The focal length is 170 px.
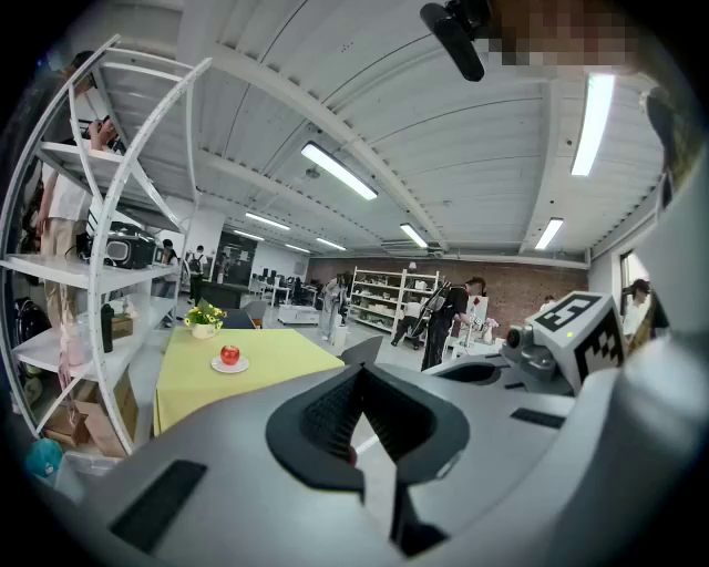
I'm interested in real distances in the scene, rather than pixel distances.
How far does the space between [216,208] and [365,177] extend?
5.062 meters

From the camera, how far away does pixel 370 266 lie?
5.763 m

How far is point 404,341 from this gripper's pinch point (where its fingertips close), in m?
4.746

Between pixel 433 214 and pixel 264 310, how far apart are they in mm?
3445

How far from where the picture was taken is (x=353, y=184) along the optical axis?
6.753 ft

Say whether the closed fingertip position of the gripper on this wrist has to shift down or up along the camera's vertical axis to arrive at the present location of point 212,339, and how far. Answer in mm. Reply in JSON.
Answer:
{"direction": "down", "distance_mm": 242}

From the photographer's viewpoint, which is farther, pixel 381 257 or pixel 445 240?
pixel 381 257

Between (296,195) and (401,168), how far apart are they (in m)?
2.174

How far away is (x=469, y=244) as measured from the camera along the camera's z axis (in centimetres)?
388.4

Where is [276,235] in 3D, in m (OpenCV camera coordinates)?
(-2.783, -1.669, 5.334)

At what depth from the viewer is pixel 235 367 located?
54.4 centimetres

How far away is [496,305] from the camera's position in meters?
3.454

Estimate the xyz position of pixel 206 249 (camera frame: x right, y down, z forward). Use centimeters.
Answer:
(-493.8, -111.6, 435.8)

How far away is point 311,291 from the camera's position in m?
5.285

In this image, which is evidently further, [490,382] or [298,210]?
[298,210]

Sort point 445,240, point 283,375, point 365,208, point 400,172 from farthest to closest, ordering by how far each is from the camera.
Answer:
1. point 445,240
2. point 365,208
3. point 400,172
4. point 283,375

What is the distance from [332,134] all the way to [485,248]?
4464mm

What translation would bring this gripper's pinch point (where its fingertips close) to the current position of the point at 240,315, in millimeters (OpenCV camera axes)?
(-972, 208, 1108)

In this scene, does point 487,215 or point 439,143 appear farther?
point 487,215

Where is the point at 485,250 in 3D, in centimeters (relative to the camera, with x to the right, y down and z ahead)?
(347.8, -89.1, 385.4)

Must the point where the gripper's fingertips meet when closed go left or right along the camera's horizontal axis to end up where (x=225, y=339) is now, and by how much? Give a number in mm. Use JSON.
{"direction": "left", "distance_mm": 731}

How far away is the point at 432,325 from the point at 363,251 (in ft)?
13.615

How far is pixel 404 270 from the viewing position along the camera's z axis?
15.676 ft

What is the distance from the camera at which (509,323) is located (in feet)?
10.448

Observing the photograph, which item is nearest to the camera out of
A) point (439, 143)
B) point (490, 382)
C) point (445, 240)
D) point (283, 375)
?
point (490, 382)

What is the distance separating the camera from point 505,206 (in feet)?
6.854

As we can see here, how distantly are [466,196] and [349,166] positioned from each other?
1896mm
